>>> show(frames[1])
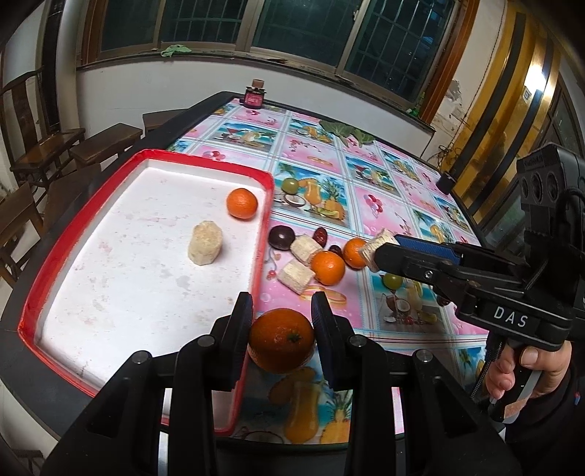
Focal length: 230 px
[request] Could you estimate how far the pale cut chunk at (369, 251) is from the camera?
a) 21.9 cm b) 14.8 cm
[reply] b) 14.8 cm
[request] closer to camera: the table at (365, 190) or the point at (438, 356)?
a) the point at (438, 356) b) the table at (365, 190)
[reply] a) the point at (438, 356)
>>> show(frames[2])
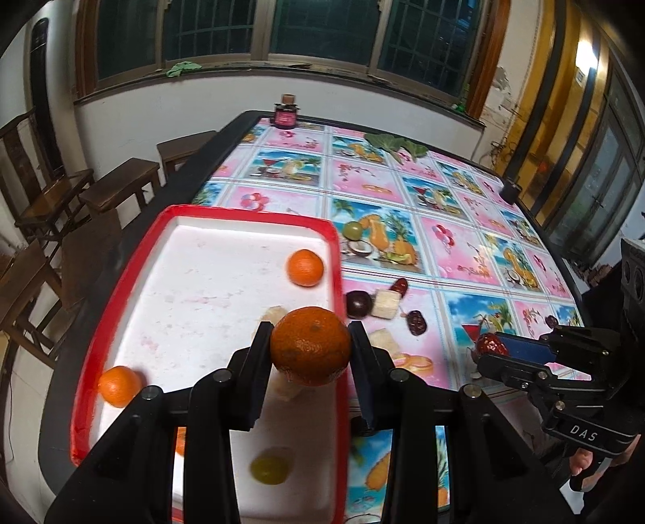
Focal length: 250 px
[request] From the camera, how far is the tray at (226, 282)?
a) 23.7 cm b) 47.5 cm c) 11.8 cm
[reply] a) 23.7 cm
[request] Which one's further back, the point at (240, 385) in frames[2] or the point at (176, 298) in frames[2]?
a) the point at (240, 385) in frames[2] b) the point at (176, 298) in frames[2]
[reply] b) the point at (176, 298) in frames[2]
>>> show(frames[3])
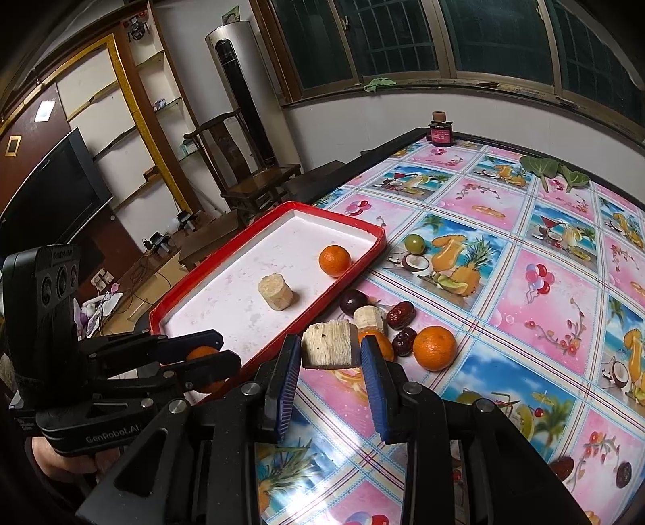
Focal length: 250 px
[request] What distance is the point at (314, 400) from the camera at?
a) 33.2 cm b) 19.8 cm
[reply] b) 19.8 cm
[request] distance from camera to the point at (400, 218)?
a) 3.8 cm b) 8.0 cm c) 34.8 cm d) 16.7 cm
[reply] c) 34.8 cm
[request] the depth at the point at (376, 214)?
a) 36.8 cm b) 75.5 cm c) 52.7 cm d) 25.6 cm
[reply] a) 36.8 cm
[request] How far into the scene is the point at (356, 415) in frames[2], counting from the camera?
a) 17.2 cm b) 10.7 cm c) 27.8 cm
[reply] a) 17.2 cm
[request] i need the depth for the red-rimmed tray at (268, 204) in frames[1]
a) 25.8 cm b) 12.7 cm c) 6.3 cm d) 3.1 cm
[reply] a) 25.8 cm
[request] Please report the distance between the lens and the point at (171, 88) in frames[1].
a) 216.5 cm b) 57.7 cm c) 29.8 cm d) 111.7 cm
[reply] d) 111.7 cm
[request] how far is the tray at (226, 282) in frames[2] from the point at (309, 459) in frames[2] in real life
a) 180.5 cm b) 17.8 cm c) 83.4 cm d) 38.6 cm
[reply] b) 17.8 cm
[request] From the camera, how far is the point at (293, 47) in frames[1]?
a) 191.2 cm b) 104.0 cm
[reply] b) 104.0 cm
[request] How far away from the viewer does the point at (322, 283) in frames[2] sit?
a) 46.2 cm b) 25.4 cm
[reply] b) 25.4 cm
